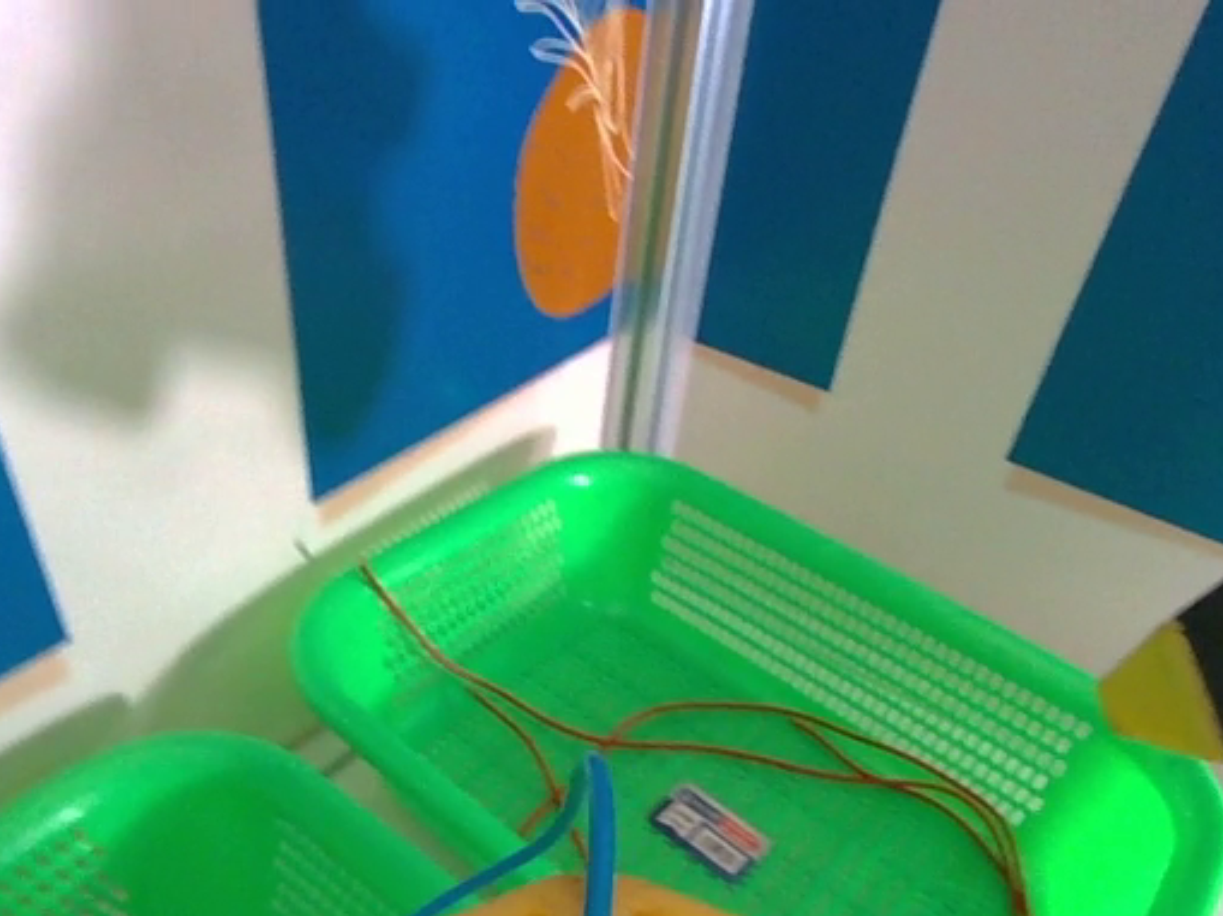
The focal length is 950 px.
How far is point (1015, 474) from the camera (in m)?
0.54
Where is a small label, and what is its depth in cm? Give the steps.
Pixel: (688, 816)
Edges: (666, 799), (752, 864)
Size in the image = √((752 - 666)² + (864 - 799)²) = 108 px
Physical size ≈ 5.2 cm
Distance from the camera = focal length × physical size / size in the image = 950 × 5.2 / 108 = 45.7 cm
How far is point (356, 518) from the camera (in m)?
0.48
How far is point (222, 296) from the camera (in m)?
0.36
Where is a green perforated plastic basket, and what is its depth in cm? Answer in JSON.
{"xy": [609, 587], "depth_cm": 58.2}
